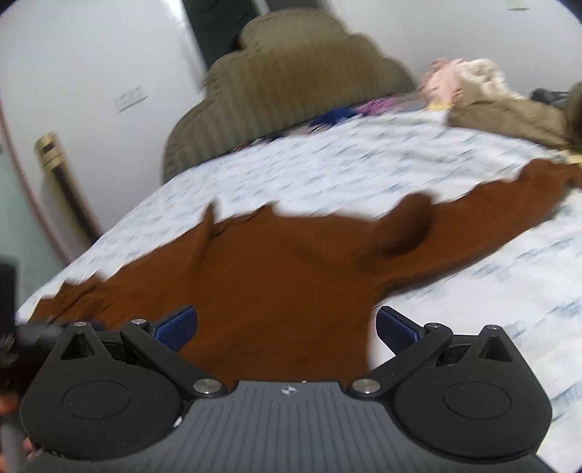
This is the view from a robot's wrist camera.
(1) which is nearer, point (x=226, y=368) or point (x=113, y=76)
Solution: Point (x=226, y=368).
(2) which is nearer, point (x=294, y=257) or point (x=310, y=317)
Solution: Point (x=310, y=317).
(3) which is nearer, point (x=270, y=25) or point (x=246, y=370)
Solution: Point (x=246, y=370).
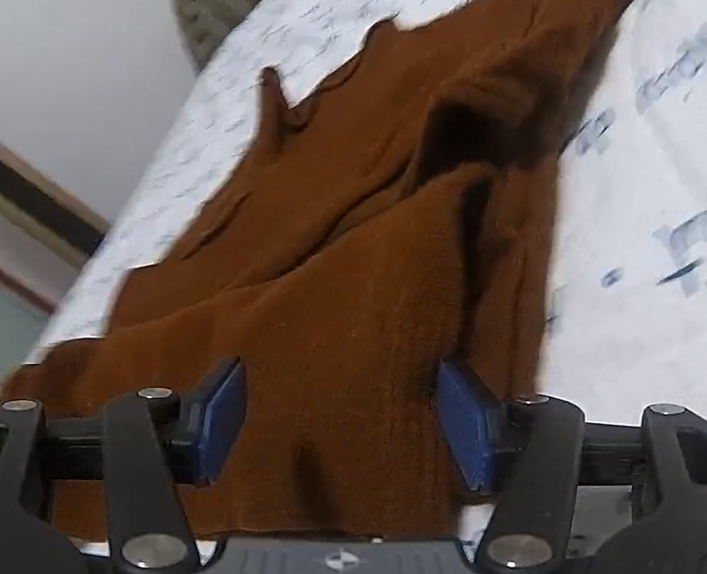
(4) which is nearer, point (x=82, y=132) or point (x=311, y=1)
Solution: Point (x=311, y=1).
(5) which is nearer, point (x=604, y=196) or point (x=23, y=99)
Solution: Point (x=604, y=196).
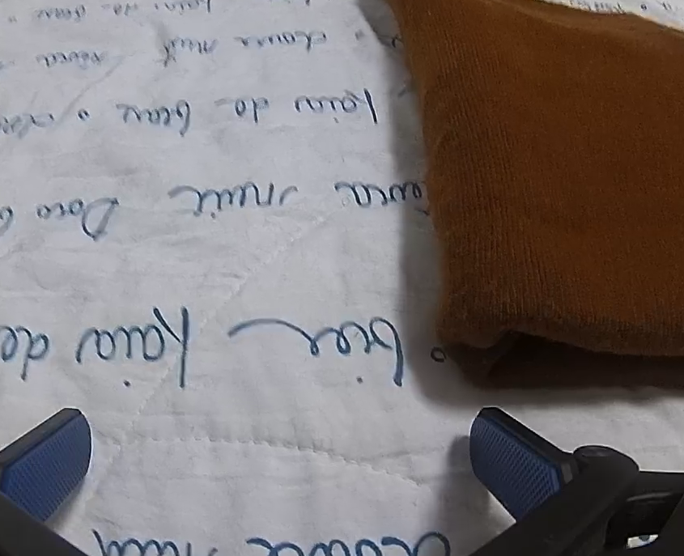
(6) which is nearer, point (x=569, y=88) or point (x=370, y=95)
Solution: Point (x=569, y=88).
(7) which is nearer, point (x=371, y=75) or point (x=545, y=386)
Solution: Point (x=545, y=386).
